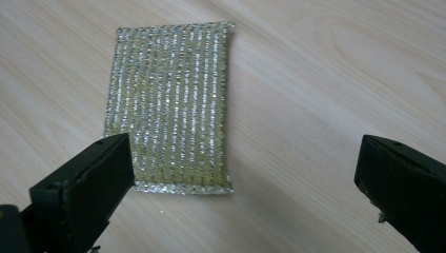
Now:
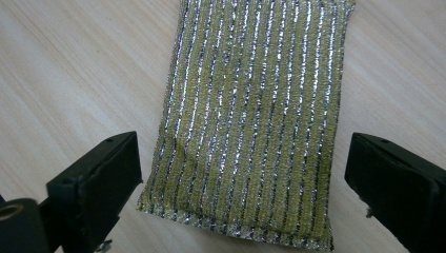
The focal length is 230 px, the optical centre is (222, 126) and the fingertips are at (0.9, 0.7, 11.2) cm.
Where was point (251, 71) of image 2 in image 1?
[161, 75]
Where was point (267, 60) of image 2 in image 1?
[172, 67]
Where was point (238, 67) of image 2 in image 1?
[152, 75]
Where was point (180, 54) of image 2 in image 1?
[115, 72]
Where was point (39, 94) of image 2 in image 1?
[19, 115]
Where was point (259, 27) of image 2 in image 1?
[167, 47]
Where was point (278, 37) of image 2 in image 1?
[179, 51]
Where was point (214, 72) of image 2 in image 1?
[137, 79]
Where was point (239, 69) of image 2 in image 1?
[153, 75]
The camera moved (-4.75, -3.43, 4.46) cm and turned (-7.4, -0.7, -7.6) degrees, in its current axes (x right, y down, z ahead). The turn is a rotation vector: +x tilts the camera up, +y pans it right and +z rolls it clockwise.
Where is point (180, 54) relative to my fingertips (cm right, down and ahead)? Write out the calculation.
Match in image 1: (115, 72)
Lens distortion: small
With the camera's turn undone = (115, 72) rotated by (7.4, 0.7, 7.6) degrees = (124, 26)
Parallax in x = 124 − 180 = -56 px
Pixels from centre = 124 − 222 = -98 px
Depth = (focal length × move right − pixels from centre × move ahead) ÷ parallax = (230 × (-4.75) − (-98) × 4.46) ÷ (-56) = (-1092.5 − (-437.08)) ÷ (-56) = -655.42 ÷ (-56) = 11.7 cm
Right of the camera = (x − centre x) × depth ÷ focal length = (180 − 222) × 11.7 ÷ 230 = -2.1 cm
Down from the camera = (y − centre y) × depth ÷ focal length = (54 − 126) × 11.7 ÷ 230 = -3.7 cm
Offset = (right, down, depth) − fingertips = (-2.1, -3.7, 11.7) − (0.9, 0.7, 11.2) = (-3.0, -4.4, 0.5) cm
If I closed now, would that point be between the fingertips? no
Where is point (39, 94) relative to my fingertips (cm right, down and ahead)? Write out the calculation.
Match in image 1: (19, 115)
Lens distortion: small
With the camera's turn undone = (19, 115) rotated by (7.4, 0.7, 7.6) degrees = (25, 58)
Parallax in y = 58 − 94 = -36 px
Pixels from centre = 58 − 126 = -68 px
Depth = (focal length × move down − pixels from centre × move ahead) ÷ parallax = (230 × (-3.43) − (-68) × 4.46) ÷ (-36) = (-788.9 − (-303.28)) ÷ (-36) = -485.62 ÷ (-36) = 13.5 cm
Right of the camera ≈ -10.9 cm
Down from the camera ≈ -1.9 cm
Offset = (right, down, depth) − fingertips = (-10.9, -1.9, 13.5) − (0.9, 0.7, 11.2) = (-11.8, -2.6, 2.3) cm
If I closed now, would that point be between the fingertips? no
